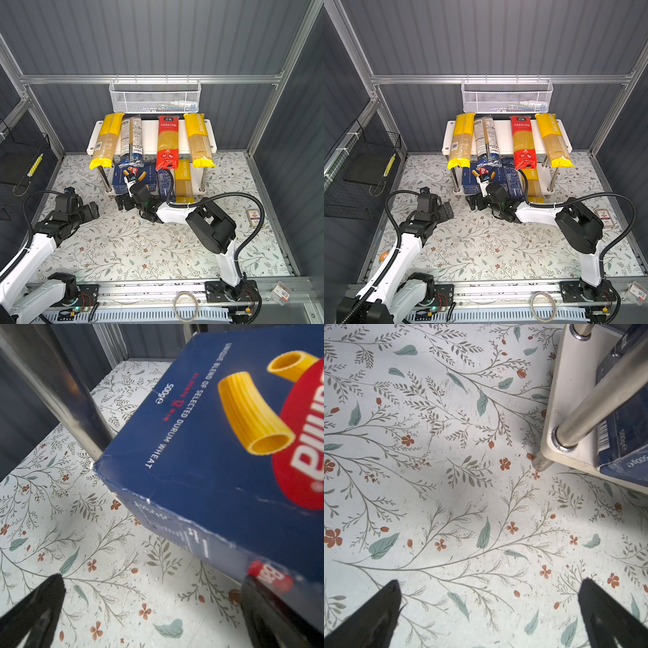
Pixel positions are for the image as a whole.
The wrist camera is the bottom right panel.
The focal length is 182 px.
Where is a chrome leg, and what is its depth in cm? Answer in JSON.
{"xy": [609, 400], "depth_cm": 12.8}
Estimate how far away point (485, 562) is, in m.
0.209
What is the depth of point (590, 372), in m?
0.225
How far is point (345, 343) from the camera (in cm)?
24.7
